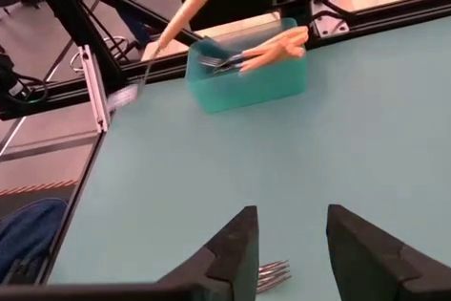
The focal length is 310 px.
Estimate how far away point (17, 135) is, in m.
2.12
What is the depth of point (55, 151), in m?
1.90
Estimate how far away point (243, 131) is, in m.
0.47
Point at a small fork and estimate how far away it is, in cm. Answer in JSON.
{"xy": [275, 273], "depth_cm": 31.7}
